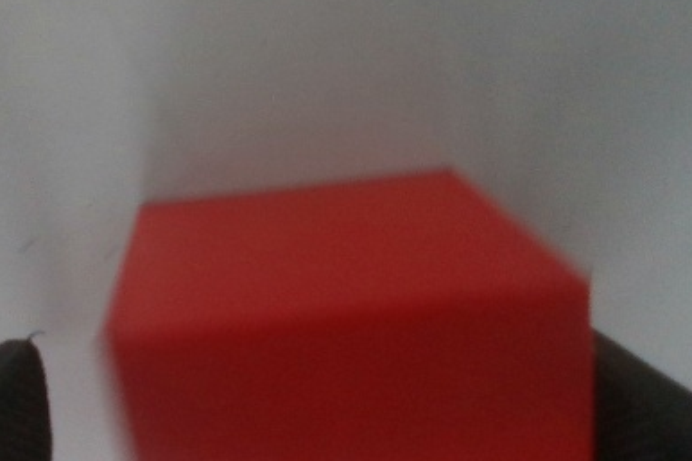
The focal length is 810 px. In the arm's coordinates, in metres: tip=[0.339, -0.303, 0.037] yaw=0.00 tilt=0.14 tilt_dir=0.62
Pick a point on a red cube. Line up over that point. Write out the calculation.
Red cube: pixel (350, 338)
Going straight down, the gripper lands at: (295, 396)
Gap right in the image: about 0.004 m
Gap up in the image: about 0.019 m
Image right, in the arm's axes = (cos(yaw), sin(yaw)) = (cos(0.00), sin(0.00)) = (1.000, 0.000)
Image up, in the arm's axes = (-sin(yaw), cos(yaw)) = (0.000, 1.000)
Move = gap right * image right + gap up * image up = 0.004 * (1.000, 0.000) + 0.019 * (0.000, 1.000) = (0.004, 0.019) m
Target = tip + move = (0.339, -0.303) + (0.004, 0.019) = (0.343, -0.284) m
Distance to move = sqrt(0.004^2 + 0.019^2) = 0.019 m
Lined up to begin with (within 0.02 m)? 0.019 < 0.02, so yes
